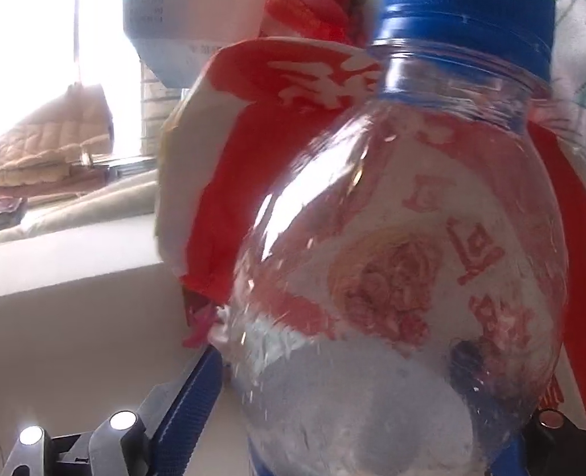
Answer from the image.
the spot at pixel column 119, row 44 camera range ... 1.87 m
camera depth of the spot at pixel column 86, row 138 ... 1.75 m
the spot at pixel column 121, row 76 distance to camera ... 2.04 m
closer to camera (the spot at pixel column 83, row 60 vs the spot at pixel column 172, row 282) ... the spot at pixel column 172, row 282
